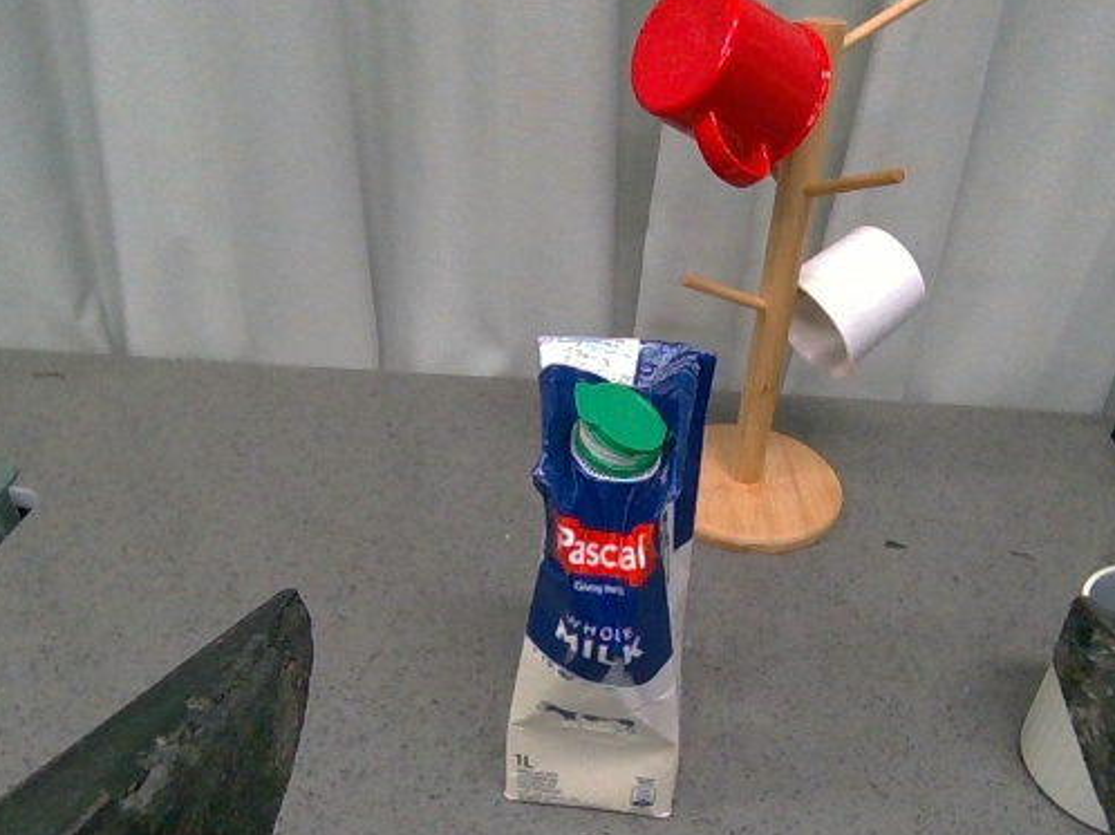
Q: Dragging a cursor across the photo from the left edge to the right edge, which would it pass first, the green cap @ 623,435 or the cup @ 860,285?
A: the green cap
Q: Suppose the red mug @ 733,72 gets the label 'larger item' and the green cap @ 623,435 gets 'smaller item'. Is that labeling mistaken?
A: no
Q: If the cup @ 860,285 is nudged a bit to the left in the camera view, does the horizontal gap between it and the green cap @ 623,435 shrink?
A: yes
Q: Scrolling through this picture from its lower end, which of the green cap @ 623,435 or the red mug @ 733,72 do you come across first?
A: the green cap
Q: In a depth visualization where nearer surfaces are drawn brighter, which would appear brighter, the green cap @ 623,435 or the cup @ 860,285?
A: the green cap
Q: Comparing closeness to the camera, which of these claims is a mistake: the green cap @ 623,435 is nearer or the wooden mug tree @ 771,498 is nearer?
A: the wooden mug tree is nearer
